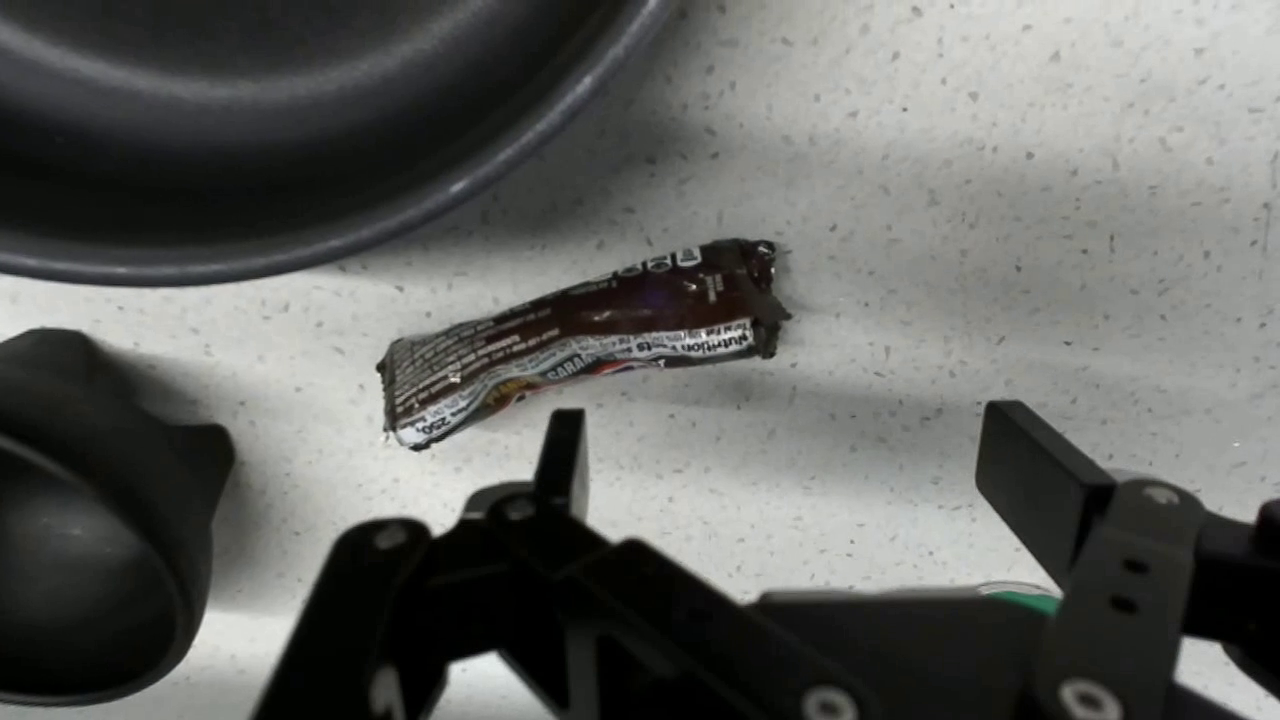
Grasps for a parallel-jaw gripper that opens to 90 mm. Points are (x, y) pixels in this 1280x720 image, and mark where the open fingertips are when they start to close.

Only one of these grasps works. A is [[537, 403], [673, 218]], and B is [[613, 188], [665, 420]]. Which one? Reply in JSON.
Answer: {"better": "B", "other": "slips"}

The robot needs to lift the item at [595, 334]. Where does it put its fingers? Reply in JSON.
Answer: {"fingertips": [[535, 247], [596, 404]]}

